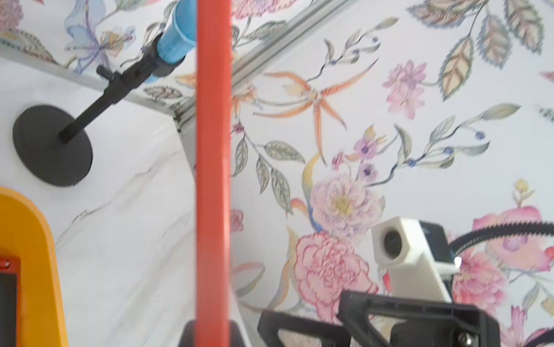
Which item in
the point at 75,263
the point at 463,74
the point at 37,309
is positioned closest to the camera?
the point at 37,309

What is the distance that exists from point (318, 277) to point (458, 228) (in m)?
0.238

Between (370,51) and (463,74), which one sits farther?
(370,51)

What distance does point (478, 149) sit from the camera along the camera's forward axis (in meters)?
0.669

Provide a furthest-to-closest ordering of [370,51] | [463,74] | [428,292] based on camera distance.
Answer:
[370,51] > [463,74] > [428,292]

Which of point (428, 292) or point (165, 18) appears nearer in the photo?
point (428, 292)

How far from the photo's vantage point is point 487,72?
0.672 m

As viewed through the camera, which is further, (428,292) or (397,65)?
(397,65)

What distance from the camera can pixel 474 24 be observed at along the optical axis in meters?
0.683

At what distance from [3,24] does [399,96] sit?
2.100ft

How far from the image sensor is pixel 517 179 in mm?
648

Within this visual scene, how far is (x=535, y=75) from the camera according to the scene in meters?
0.648

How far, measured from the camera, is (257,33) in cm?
76.7

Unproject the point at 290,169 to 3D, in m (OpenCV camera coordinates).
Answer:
(0.020, -0.011, 0.787)

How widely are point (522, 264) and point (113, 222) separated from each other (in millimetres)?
580

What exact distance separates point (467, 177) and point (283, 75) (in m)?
0.367

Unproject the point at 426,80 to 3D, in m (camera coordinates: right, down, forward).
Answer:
(0.247, -0.153, 0.706)

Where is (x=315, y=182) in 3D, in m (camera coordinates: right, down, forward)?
(0.064, 0.012, 0.766)

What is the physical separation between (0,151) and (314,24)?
598mm

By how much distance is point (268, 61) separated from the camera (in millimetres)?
821

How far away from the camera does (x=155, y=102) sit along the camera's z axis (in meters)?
0.806

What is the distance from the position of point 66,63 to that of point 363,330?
1.936ft

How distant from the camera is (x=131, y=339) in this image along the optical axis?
0.476 metres
